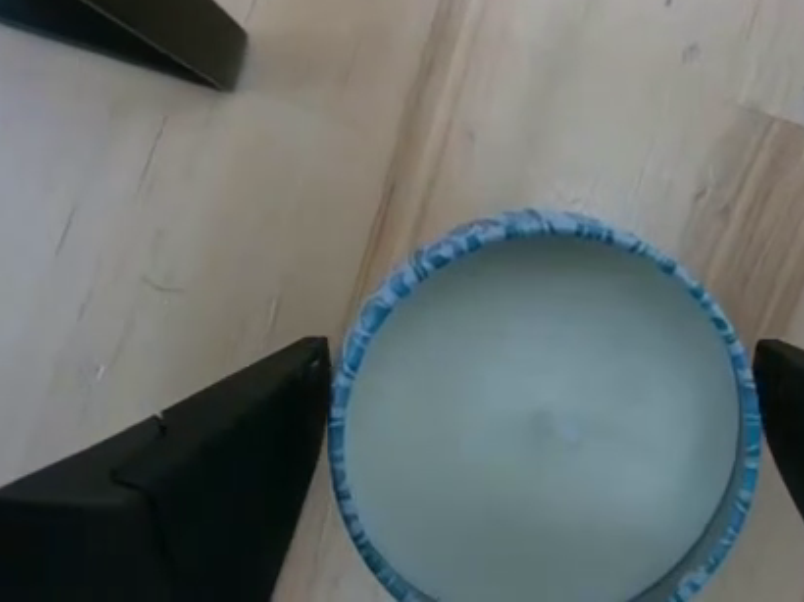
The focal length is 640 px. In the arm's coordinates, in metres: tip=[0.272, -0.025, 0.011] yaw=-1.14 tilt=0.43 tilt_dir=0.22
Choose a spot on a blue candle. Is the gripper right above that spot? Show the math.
Blue candle: at (542, 408)
Going straight down, the gripper lands at: (548, 366)
Gap right in the image ≈ -0.004 m
Gap up in the image ≈ -0.005 m
Image right, in the arm's axes = (cos(yaw), sin(yaw)) = (cos(-1.14), sin(-1.14)) = (0.418, -0.909)
Image up, in the arm's axes = (-sin(yaw), cos(yaw)) = (0.909, 0.418)
Move = gap right × image right + gap up × image up = -0.004 × (0.418, -0.909) + (-0.005) × (0.909, 0.418) = (-0.006, 0.002) m
New position = tip + move = (0.272, -0.025) + (-0.006, 0.002) = (0.266, -0.023) m
Distance to move = √((-0.006)² + 0.002²) = 0.006 m
Lined up (within 0.02 m)? 0.006 < 0.02, so yes
